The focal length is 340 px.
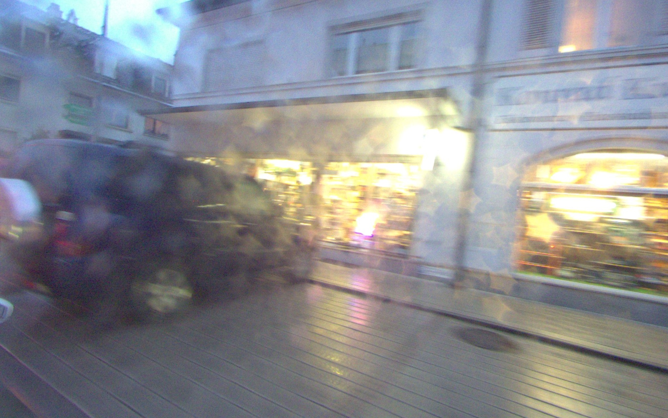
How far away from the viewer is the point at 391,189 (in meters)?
8.59

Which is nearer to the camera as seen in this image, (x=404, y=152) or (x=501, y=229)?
(x=501, y=229)

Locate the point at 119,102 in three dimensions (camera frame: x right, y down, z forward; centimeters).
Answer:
(-1301, -668, 2068)

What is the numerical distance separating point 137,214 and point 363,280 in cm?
444

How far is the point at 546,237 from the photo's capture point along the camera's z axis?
7.22 metres

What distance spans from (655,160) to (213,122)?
11387mm

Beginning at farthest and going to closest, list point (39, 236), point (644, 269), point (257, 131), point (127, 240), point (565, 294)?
point (257, 131), point (644, 269), point (565, 294), point (127, 240), point (39, 236)

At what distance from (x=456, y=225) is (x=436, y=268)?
992 mm

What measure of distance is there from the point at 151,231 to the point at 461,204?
6.04 meters

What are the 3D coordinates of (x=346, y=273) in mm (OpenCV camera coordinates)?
(260, 1264, 8248)

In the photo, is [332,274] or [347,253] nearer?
[332,274]

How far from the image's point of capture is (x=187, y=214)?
3995mm

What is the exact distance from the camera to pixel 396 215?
26.6 feet

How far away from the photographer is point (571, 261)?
7187 millimetres

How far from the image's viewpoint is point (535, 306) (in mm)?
6450

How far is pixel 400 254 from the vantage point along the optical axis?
803cm

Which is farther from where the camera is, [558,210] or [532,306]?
[558,210]

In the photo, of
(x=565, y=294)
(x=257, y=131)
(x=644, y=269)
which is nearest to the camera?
(x=565, y=294)

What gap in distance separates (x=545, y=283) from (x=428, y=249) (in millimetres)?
2306

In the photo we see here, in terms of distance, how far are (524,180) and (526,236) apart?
4.97 ft

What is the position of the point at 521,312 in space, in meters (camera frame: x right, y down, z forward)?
(3.50, 1.70, 6.48)

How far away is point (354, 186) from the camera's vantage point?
1219 cm

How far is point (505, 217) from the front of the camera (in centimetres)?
695
